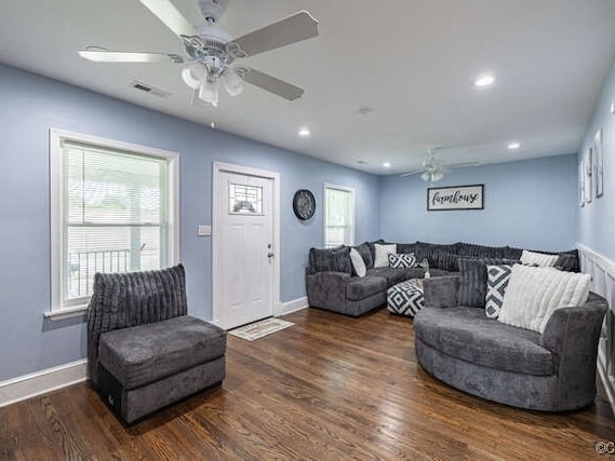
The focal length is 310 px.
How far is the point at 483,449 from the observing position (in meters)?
1.75

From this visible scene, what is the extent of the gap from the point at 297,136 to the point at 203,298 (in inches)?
91.6

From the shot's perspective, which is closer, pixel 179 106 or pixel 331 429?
pixel 331 429

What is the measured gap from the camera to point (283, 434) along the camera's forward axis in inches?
76.0

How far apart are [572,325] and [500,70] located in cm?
186

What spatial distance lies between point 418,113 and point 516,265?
1.76 meters

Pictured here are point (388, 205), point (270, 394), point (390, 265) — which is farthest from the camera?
point (388, 205)

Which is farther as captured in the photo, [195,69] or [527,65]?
[527,65]

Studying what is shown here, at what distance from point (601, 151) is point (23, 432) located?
4.70 meters

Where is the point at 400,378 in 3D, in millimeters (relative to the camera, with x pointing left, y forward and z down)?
(-786, 2584, 1247)

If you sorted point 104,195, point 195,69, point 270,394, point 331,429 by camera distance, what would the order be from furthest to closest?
point 104,195
point 270,394
point 331,429
point 195,69

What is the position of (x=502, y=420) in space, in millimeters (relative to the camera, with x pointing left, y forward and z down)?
(-1281, 2000, 1251)

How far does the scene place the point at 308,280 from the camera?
4907 mm

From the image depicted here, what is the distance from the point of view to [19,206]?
2387mm

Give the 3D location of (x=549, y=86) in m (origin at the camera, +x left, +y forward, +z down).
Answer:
(-2.03, 2.54, -1.20)

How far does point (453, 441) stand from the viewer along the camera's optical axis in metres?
1.83

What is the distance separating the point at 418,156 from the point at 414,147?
1.96ft

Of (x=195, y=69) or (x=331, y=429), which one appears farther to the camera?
(x=331, y=429)

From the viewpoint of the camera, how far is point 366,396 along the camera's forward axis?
2.33m

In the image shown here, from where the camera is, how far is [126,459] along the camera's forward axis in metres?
1.75

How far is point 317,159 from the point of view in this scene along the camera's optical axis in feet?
17.5

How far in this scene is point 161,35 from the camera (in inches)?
75.8

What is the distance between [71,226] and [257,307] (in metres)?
2.34
